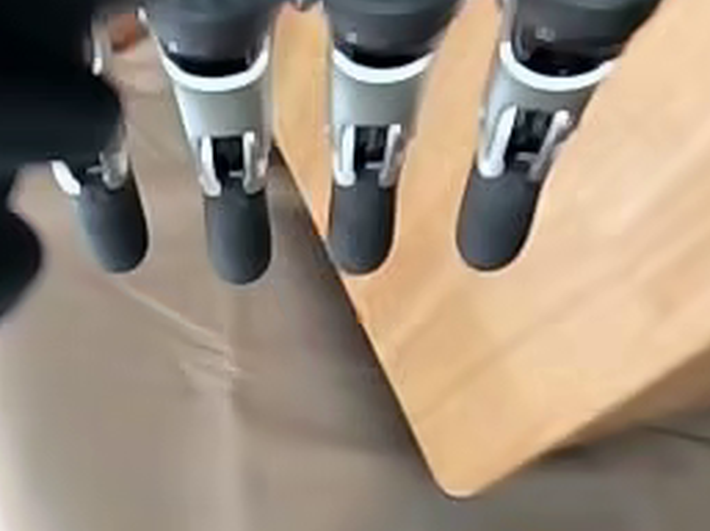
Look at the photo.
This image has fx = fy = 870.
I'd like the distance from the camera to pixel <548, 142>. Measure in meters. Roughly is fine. 0.15 meters
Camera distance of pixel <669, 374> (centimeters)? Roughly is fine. 39 centimeters
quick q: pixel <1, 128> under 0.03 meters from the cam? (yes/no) No
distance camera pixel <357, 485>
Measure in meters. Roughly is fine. 0.48 meters
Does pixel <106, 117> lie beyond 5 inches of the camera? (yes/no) No
